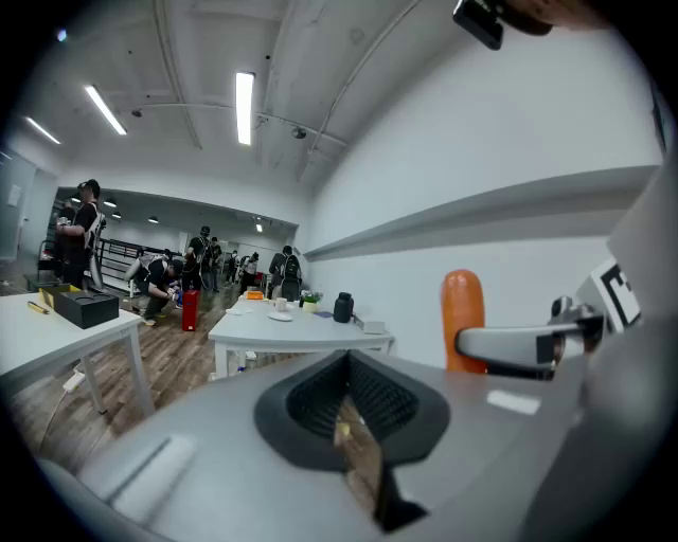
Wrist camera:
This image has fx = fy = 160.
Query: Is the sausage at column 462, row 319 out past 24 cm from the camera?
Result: no
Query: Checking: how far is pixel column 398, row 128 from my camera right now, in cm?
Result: 102.6
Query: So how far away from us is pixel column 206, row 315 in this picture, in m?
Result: 2.309
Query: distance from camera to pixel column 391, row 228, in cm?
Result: 111.0
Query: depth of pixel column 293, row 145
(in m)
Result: 2.292
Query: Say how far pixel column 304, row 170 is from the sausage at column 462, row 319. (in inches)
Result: 138.5
